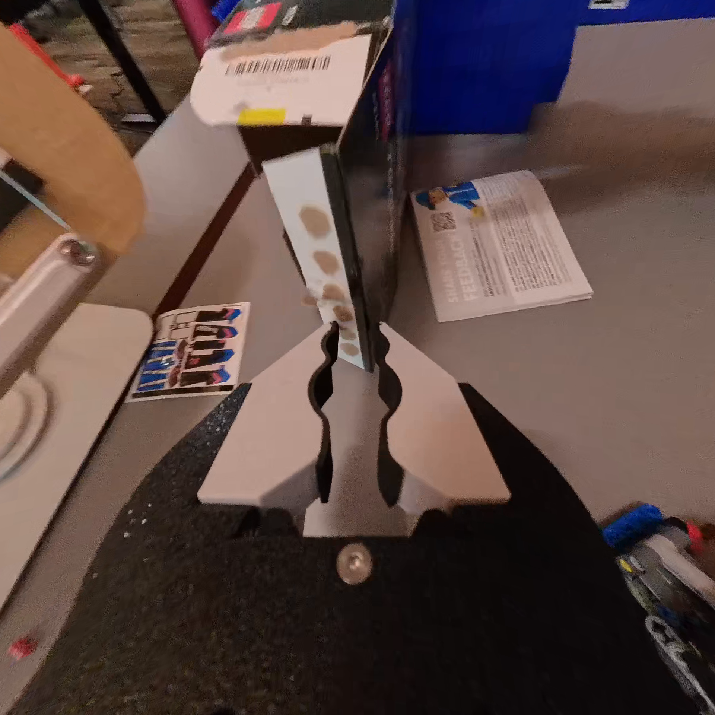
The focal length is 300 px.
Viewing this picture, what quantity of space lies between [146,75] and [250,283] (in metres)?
3.168

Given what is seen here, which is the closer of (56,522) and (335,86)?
(335,86)

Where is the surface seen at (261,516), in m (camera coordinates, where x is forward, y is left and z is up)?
(0.063, 0.020, -0.033)

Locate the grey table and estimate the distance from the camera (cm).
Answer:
(580,387), 18.3 cm

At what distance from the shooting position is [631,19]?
0.344 metres

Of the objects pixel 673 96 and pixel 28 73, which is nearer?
pixel 28 73

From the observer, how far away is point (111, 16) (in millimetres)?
2853

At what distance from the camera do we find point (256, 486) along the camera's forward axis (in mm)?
66

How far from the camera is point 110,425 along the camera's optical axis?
0.214 m

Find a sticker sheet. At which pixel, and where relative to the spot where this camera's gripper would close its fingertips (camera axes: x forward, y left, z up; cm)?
[189,352], offset (7.9, 13.0, -1.0)

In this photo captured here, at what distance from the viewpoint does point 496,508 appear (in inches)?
2.46

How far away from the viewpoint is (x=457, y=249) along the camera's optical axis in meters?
0.230

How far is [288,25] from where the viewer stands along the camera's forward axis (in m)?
0.097

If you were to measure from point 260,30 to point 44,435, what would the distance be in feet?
0.903

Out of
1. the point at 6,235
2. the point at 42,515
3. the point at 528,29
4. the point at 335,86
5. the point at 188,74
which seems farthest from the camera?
the point at 188,74

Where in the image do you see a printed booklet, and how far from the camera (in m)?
[499, 247], 0.227 m

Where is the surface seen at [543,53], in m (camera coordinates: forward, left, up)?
(0.232, -0.144, 0.235)

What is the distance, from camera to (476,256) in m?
0.227

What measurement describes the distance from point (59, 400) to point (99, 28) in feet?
7.597

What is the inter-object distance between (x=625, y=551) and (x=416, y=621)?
132mm
